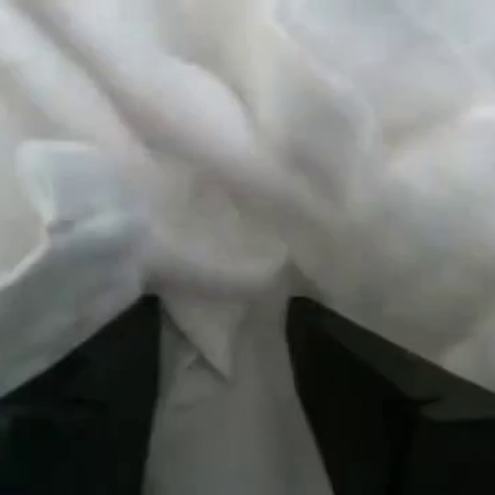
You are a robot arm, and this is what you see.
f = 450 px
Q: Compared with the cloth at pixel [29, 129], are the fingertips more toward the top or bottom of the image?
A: Bottom
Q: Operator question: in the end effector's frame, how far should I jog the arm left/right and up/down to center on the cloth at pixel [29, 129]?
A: Left 4.7 centimetres, up 4.5 centimetres
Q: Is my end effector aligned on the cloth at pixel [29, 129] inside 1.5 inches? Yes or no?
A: No
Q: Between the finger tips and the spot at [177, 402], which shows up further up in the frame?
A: The finger tips
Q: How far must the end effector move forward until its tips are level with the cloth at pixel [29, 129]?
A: 1.2 centimetres
